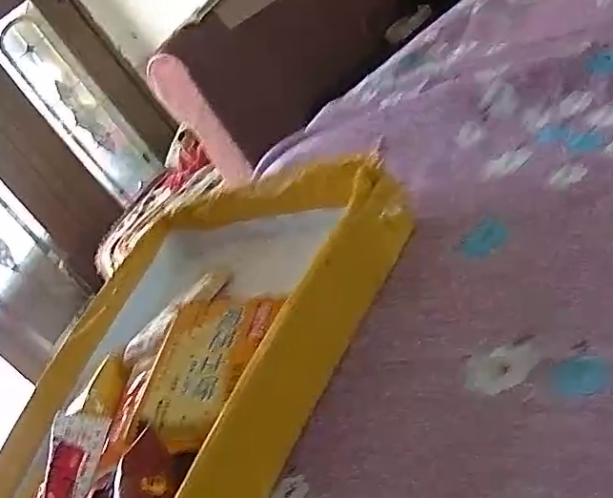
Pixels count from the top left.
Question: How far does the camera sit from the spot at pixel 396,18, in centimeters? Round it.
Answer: 145 cm

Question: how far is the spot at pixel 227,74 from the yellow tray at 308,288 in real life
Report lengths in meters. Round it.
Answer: 1.09 m

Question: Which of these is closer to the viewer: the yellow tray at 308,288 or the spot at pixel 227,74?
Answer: the yellow tray at 308,288

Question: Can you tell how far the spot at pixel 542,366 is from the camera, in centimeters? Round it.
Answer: 16 cm

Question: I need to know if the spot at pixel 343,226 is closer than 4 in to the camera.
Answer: no

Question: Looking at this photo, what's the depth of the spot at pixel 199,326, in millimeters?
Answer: 259 mm

